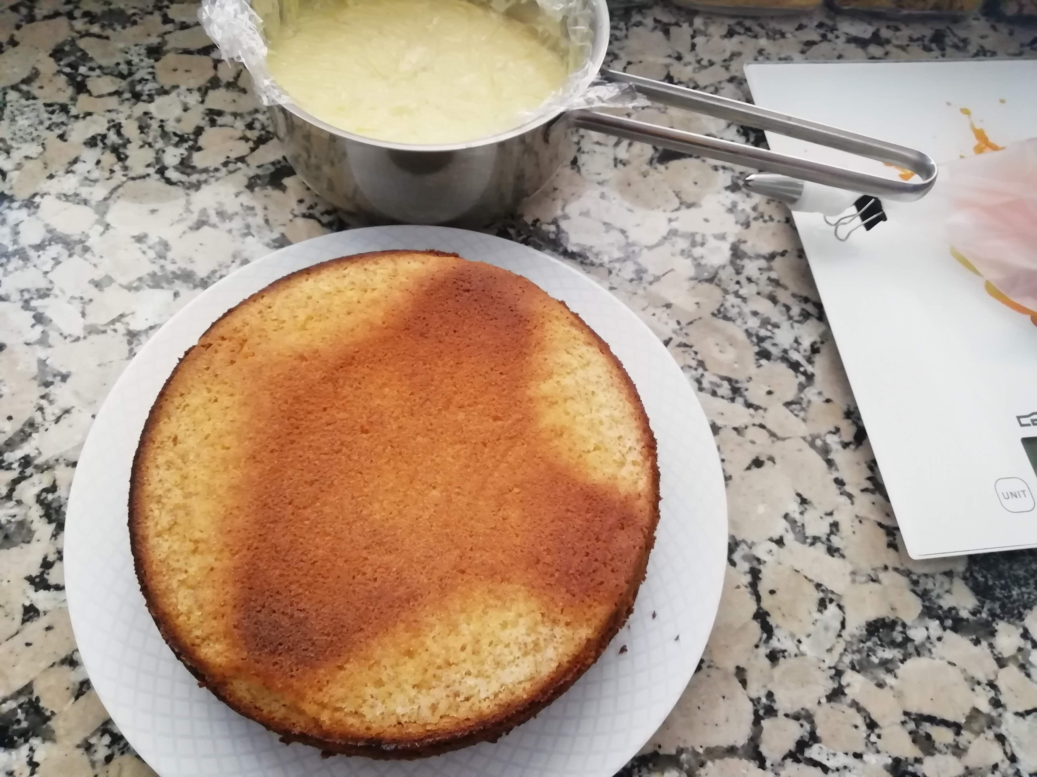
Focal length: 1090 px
- the round sponge cake depth from viewpoint (mm): 463
- the round sponge cake measured width (mm): 225
